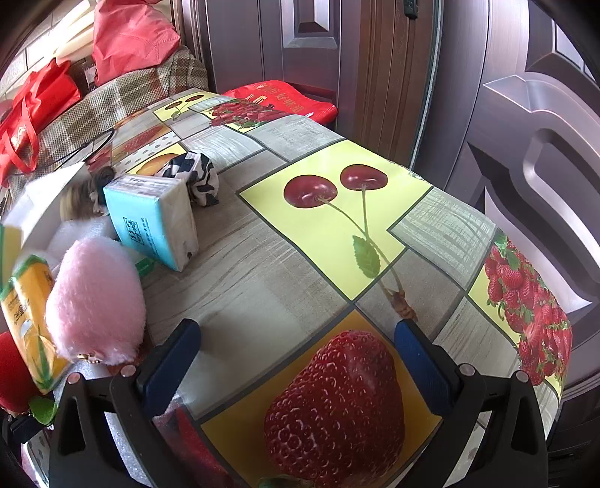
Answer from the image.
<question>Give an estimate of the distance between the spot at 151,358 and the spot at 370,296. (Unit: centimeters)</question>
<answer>10.8</answer>
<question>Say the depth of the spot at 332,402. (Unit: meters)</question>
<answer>0.088</answer>
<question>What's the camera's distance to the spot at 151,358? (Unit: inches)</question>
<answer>2.8</answer>
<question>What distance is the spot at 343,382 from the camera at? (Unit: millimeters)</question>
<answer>93</answer>
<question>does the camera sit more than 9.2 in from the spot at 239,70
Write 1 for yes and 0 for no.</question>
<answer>1</answer>
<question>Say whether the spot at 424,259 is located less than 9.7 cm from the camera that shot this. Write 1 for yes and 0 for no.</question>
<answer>0</answer>
